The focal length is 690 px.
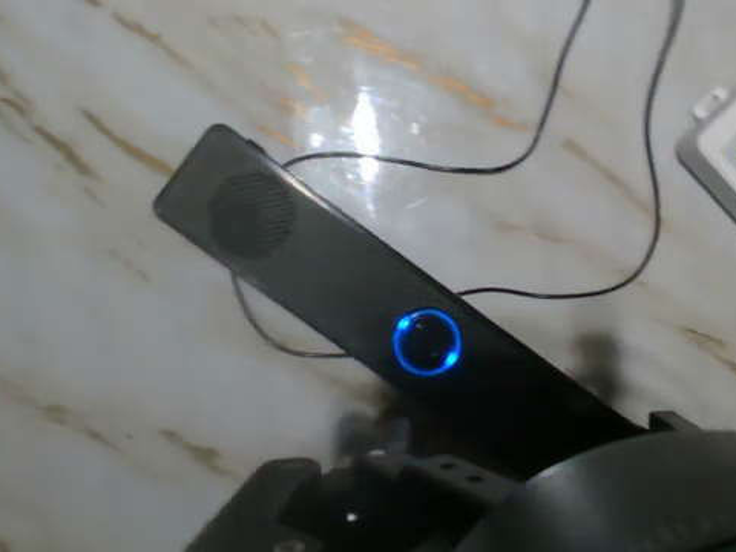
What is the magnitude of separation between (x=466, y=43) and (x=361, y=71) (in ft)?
0.22

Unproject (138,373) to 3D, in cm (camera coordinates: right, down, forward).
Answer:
(-13.8, 5.9, 42.9)

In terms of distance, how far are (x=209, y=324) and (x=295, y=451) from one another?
0.09 m

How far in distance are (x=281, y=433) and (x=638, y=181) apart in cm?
26.8

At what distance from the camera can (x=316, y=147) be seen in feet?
1.38

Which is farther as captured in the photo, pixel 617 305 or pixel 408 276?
pixel 617 305

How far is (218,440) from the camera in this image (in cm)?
43.0

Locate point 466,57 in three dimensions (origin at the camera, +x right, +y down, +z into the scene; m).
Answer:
(0.060, -0.132, 0.417)

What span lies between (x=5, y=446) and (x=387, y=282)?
256 millimetres

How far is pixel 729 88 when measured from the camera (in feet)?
1.36

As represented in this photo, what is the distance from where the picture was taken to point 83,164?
426 millimetres

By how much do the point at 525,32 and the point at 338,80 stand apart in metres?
0.12

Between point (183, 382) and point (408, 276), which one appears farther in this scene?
point (183, 382)

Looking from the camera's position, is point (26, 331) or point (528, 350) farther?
point (26, 331)

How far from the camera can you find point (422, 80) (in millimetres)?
419

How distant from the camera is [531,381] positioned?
0.37 meters

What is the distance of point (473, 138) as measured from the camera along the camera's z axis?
419mm

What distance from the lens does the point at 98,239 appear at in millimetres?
427

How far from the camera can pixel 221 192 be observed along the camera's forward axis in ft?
1.19

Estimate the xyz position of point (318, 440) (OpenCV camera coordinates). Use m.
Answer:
(-0.030, 0.101, 0.429)

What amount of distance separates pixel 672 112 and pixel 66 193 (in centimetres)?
36.8
